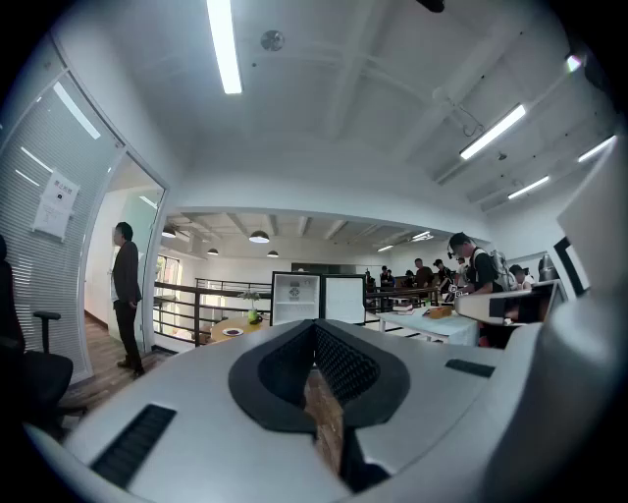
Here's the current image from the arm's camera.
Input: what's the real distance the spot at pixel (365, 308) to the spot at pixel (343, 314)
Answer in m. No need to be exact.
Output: 0.2 m.
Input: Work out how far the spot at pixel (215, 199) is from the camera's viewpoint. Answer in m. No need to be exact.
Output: 1.9 m.
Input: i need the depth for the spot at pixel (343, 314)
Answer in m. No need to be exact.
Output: 1.2 m.
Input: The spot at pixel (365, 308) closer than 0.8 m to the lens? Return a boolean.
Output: False
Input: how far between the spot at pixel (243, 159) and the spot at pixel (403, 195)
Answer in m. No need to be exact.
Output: 2.9 m.
